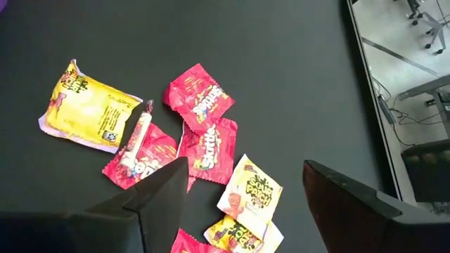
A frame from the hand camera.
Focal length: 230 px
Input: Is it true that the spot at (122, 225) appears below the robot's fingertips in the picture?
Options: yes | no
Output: yes
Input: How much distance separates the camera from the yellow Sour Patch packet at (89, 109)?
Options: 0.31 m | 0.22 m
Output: 0.22 m
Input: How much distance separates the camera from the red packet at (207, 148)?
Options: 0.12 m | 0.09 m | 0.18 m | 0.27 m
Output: 0.27 m
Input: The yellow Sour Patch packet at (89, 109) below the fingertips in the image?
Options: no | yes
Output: no
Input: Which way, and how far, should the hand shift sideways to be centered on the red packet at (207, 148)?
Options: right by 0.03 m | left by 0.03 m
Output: left by 0.03 m
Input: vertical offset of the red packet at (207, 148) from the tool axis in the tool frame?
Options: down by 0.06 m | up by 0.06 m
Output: down by 0.06 m
